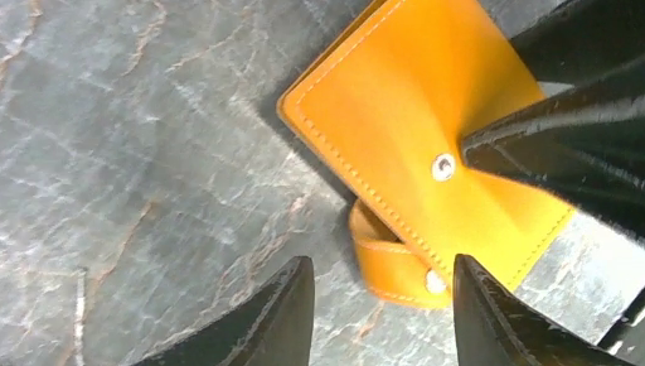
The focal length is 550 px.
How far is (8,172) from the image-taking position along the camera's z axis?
156 mm

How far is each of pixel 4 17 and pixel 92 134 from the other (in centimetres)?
3.6

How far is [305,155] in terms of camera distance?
0.180 meters

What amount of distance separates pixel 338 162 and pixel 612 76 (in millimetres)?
79

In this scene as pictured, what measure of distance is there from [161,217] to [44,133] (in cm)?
3.8

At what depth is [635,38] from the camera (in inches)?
6.16

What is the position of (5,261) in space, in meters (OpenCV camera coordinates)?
(-0.085, 0.022, 0.158)

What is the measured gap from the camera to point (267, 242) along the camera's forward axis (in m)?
0.179

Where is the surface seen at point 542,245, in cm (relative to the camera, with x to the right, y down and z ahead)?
(8.1, 2.3, 19.1)

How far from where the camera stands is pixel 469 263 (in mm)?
130

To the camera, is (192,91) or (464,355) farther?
(192,91)

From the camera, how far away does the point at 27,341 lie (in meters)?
0.161

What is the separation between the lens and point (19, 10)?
0.504 feet

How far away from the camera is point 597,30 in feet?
0.527

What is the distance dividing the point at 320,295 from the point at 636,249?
0.488 feet

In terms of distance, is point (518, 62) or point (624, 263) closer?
point (518, 62)

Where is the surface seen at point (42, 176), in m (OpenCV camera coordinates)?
(-0.076, -0.002, 0.159)

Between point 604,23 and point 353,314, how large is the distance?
0.125m

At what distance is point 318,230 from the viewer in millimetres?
183

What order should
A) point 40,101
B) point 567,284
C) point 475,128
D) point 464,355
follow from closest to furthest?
point 464,355
point 40,101
point 475,128
point 567,284

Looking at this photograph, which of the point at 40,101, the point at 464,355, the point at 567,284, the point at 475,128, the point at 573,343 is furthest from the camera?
the point at 567,284

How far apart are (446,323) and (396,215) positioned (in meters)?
0.057

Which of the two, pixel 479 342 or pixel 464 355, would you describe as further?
pixel 464 355
